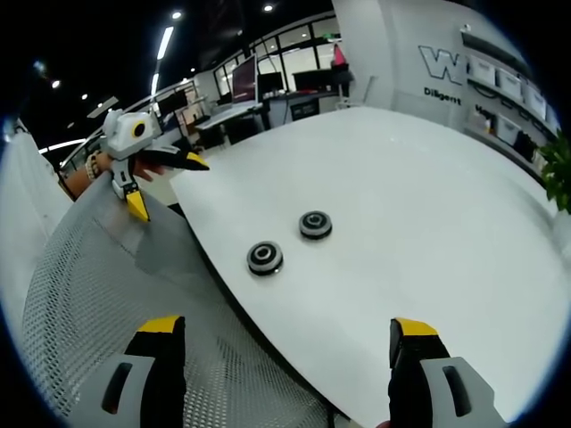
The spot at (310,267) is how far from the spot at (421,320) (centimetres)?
~14.1 centimetres
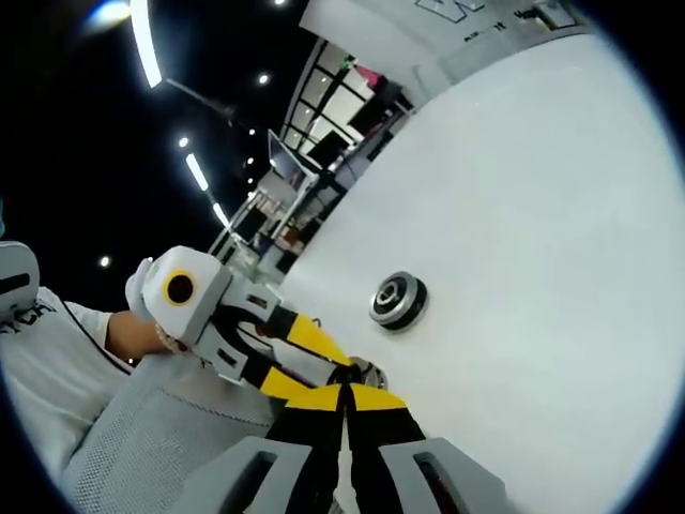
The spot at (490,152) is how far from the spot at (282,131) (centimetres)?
~514.1 centimetres
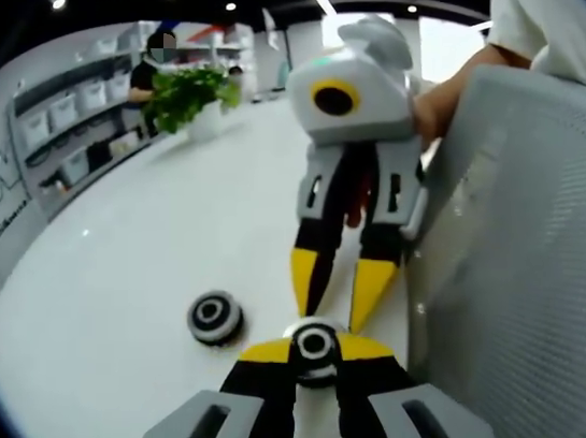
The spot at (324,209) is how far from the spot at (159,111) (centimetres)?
~77.7 centimetres
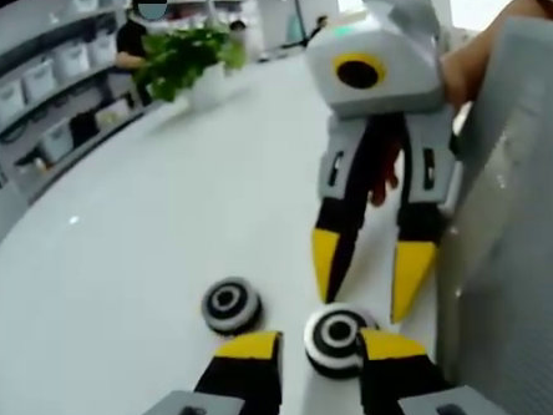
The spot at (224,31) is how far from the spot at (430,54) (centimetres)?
~75.9 centimetres
